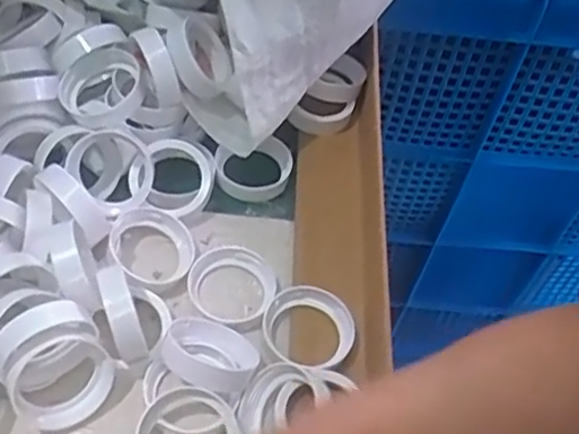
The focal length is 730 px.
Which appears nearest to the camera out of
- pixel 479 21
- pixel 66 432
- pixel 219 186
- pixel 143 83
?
pixel 66 432

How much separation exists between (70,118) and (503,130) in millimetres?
482

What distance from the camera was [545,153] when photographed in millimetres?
784

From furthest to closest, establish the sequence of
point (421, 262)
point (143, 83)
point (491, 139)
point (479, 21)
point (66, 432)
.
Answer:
point (421, 262) → point (491, 139) → point (479, 21) → point (143, 83) → point (66, 432)

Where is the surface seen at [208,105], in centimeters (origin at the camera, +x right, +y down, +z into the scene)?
(-5.3, -7.4, 47.7)

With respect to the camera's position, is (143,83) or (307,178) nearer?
(143,83)

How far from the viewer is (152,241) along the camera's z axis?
1.527ft

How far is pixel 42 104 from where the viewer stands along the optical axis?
44.7cm

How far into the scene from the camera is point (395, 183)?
85.0 cm

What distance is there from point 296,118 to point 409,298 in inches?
22.70

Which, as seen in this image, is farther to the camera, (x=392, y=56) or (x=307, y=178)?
(x=392, y=56)

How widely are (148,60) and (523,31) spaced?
384 mm

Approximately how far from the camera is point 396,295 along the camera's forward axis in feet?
3.424

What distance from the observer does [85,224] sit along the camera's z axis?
414 mm

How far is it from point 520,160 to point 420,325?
14.66 inches

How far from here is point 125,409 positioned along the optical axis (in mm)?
402

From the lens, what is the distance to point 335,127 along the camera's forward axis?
0.533 m

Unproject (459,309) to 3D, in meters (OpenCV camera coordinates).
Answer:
(0.245, 0.133, 1.054)

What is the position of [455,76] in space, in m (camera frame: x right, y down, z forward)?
(0.160, -0.136, 0.709)

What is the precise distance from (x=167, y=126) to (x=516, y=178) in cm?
47.2

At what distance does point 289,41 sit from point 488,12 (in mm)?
258

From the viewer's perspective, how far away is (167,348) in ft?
1.281
